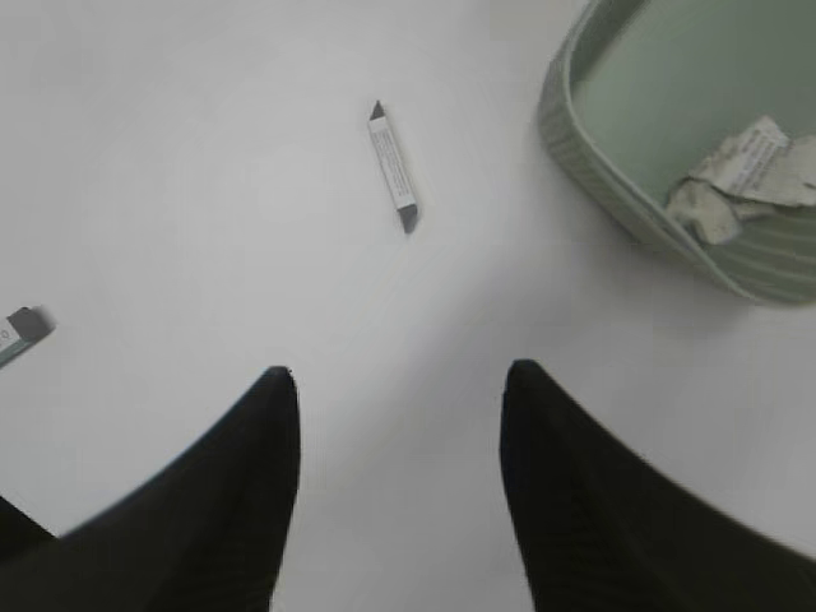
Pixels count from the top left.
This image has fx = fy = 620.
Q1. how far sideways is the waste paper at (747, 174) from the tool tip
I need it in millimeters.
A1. 164 mm to the right

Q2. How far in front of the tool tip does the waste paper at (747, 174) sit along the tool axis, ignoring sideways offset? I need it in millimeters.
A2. approximately 187 mm

